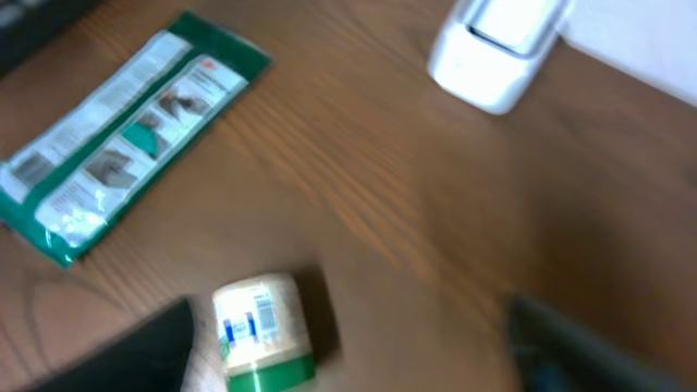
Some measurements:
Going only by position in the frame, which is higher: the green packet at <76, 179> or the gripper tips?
the green packet at <76, 179>

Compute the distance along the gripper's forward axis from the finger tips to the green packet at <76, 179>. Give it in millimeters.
248 mm

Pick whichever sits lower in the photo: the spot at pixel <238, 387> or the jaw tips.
the spot at pixel <238, 387>

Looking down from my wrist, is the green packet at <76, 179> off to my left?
yes

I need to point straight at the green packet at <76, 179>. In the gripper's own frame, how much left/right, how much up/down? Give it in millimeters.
left 268 mm, down 59 mm

